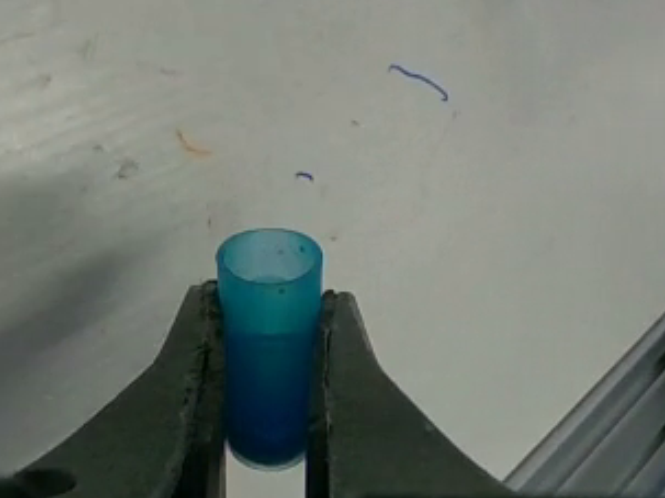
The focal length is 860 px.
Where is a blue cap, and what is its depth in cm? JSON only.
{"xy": [266, 336], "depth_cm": 12.4}
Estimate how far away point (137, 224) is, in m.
0.176
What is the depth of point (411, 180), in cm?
22.9
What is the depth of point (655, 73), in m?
0.306
